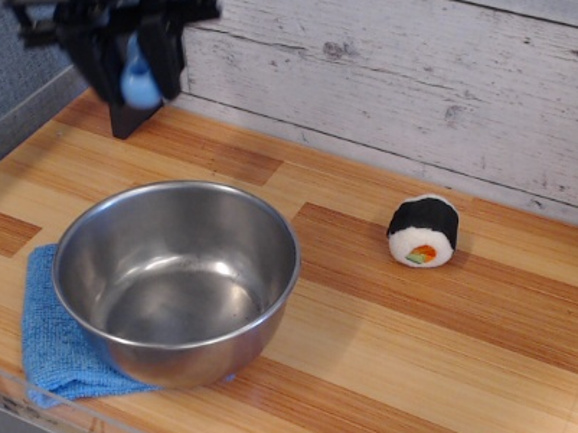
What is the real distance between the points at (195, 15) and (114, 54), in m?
0.059
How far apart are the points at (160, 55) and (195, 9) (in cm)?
2.8
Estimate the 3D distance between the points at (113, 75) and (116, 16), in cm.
3.5
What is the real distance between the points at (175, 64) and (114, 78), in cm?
3.8
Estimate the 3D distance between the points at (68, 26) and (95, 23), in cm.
1.3
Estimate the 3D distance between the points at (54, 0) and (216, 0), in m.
0.075
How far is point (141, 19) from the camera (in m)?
0.417
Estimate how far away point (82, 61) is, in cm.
43.0
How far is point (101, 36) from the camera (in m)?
0.430
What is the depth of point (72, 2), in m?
0.406
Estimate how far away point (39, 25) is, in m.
0.429
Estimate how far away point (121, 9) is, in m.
0.425
